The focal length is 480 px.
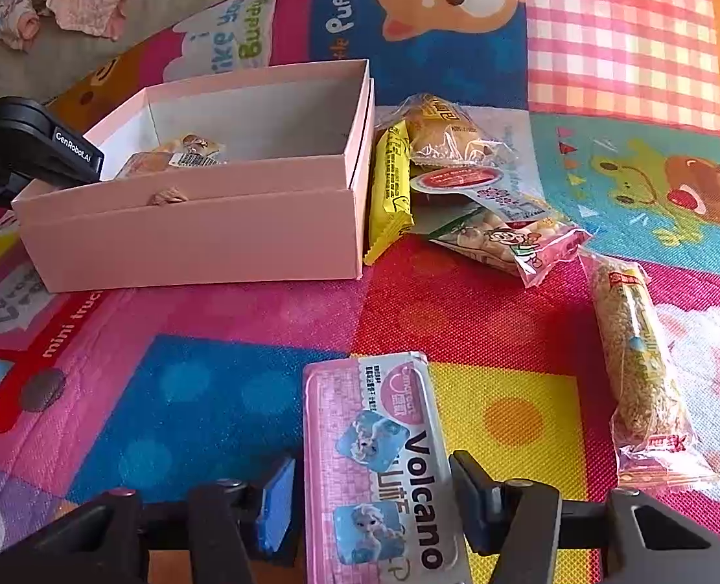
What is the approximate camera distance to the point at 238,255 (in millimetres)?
240

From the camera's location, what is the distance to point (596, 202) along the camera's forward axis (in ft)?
0.979

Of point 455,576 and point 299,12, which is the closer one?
point 455,576

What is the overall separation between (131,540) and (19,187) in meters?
0.264

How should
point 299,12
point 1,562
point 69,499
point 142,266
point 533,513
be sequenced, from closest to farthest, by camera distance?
point 1,562
point 533,513
point 69,499
point 142,266
point 299,12

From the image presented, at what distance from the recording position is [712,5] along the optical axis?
319 mm

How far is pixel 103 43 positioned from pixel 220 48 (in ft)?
2.922

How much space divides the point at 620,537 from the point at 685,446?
119 millimetres

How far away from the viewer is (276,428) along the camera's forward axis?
0.180 metres

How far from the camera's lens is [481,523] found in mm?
89

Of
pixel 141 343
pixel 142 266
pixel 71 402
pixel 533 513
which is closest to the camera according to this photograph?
pixel 533 513

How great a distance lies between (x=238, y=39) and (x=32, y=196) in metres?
0.295

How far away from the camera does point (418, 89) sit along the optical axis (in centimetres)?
40.4

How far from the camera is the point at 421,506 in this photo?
0.358 ft

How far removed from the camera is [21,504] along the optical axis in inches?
5.82

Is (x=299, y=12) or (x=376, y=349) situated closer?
(x=376, y=349)

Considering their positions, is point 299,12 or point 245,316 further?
point 299,12

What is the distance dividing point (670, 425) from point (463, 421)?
8.1 cm

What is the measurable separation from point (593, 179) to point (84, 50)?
129.1cm

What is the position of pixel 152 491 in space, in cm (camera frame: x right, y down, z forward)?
(-7.9, 7.3, 15.9)

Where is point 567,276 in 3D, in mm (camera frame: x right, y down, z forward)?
(110, -10, 241)

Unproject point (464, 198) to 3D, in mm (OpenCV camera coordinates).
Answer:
(60, -55, 272)

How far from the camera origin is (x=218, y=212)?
22.7 centimetres
